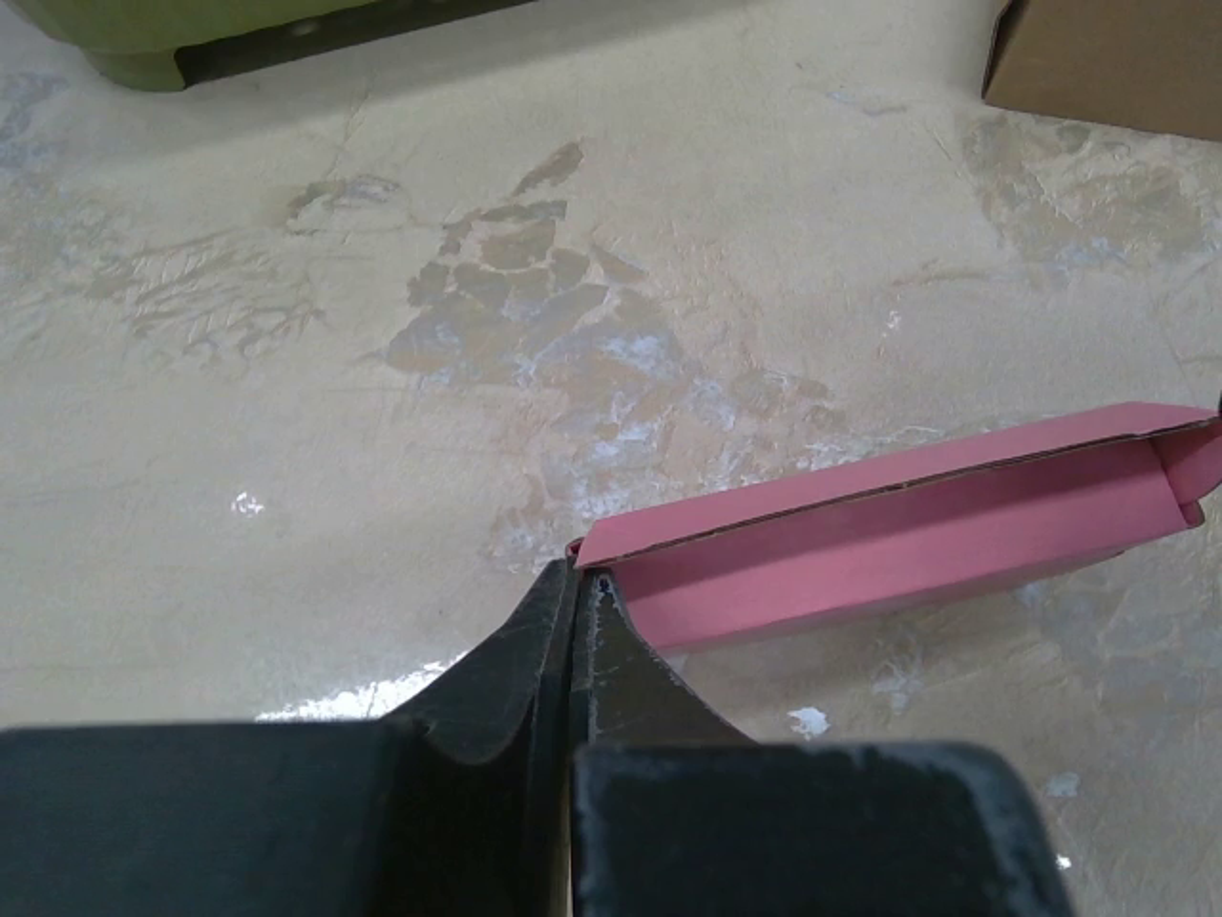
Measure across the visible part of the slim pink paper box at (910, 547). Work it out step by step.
True span ≈ 3.2 cm
Opposite edges: (891, 456), (923, 603)
Span in pixels = √((923 − 891)² + (603 − 456)²) = 150 px
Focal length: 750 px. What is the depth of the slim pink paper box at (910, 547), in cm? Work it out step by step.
Distance = focal length × true span / span in pixels = 750 × 3.2 / 150 = 16.0 cm
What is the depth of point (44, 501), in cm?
25.5
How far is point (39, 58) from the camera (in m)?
0.334
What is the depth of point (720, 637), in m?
0.149
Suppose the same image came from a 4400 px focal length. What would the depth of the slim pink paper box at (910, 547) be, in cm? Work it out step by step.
Distance = focal length × true span / span in pixels = 4400 × 3.2 / 150 = 93.9 cm
